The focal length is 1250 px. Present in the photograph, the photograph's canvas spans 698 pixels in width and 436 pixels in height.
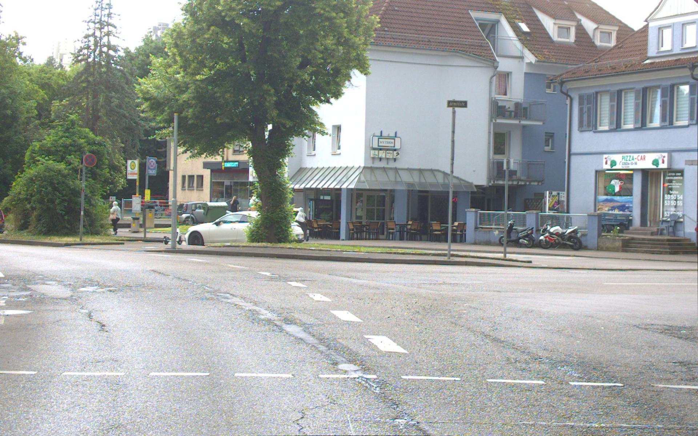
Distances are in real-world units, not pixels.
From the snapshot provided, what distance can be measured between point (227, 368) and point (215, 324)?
377 centimetres

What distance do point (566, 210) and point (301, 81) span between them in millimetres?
19766

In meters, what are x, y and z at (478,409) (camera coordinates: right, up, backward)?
(0.96, -1.41, -9.03)

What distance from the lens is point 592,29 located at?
63.6m

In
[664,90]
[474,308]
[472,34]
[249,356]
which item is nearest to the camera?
[249,356]

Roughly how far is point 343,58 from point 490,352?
22.0 meters

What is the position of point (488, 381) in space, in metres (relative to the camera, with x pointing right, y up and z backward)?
(1.21, -1.43, -10.64)

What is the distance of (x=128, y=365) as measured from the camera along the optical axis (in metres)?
11.1

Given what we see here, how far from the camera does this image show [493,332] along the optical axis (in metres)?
14.8

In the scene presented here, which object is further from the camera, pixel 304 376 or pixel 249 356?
pixel 249 356

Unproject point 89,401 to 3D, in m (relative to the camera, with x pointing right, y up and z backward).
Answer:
(-1.88, -1.37, -9.12)

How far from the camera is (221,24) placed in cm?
3549

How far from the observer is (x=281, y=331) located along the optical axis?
1405 centimetres

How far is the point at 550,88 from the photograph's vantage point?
60.9 m

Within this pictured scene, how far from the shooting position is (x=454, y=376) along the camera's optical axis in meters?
10.8

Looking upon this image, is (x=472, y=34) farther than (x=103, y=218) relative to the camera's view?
Yes

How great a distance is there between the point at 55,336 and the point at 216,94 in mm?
25285

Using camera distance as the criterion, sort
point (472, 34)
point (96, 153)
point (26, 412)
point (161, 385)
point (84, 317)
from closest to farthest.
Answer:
point (26, 412) < point (161, 385) < point (84, 317) < point (96, 153) < point (472, 34)

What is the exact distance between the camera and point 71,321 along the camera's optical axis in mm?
14947

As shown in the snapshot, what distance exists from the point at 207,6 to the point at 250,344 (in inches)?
941

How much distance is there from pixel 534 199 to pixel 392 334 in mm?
47239

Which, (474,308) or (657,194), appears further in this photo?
(657,194)

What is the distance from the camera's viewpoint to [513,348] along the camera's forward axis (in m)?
13.2
